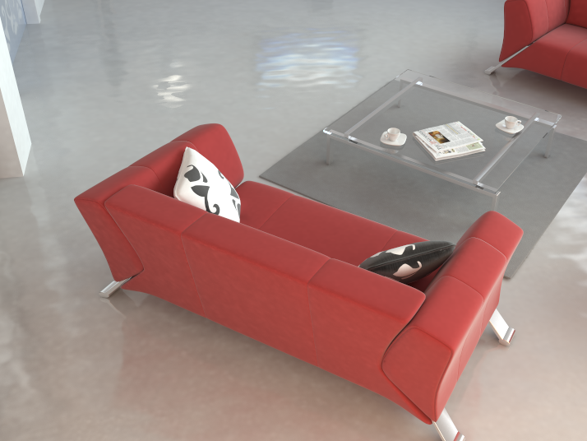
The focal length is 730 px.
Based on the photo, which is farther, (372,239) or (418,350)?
(372,239)

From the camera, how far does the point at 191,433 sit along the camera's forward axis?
3.09 meters

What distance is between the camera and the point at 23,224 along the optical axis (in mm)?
4251

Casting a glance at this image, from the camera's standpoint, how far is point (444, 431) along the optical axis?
2988 mm

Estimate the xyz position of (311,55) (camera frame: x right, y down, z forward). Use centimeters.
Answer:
(15, -139, 612)

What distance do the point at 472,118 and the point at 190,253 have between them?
240cm

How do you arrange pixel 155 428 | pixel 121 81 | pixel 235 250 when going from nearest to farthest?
pixel 235 250 → pixel 155 428 → pixel 121 81

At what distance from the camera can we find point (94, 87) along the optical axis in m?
5.62

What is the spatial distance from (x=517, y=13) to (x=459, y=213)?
2001 millimetres

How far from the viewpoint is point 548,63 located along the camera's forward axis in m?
5.40

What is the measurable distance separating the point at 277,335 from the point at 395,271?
0.60m

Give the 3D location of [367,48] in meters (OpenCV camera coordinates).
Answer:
(0.64, -1.49, 6.25)

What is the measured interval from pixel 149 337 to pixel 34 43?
12.2ft

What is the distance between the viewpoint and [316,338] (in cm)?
299

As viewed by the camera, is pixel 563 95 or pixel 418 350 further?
pixel 563 95

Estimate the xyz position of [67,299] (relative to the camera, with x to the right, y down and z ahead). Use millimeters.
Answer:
(-1135, 395, 3751)

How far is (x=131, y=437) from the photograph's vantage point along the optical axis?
10.1ft

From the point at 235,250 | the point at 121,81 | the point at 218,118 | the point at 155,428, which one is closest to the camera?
the point at 235,250

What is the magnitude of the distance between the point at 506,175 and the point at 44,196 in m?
2.74

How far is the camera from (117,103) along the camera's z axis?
17.8 feet

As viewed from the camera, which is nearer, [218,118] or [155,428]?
[155,428]

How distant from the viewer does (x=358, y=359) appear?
293 cm

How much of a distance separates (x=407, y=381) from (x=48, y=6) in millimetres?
5593
